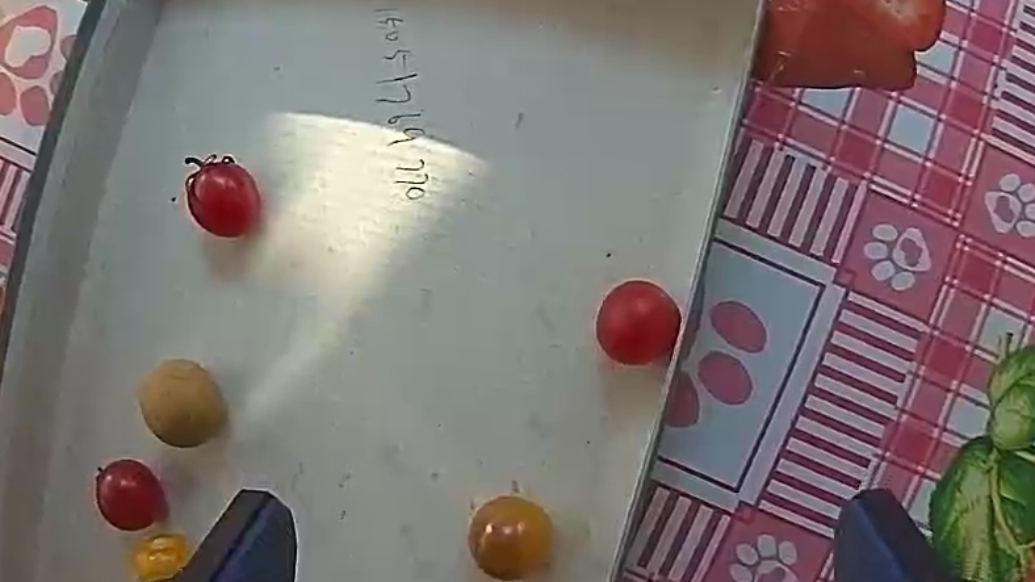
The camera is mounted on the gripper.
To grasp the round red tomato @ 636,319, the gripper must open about 2 centimetres.
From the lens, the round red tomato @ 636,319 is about 20 centimetres away.
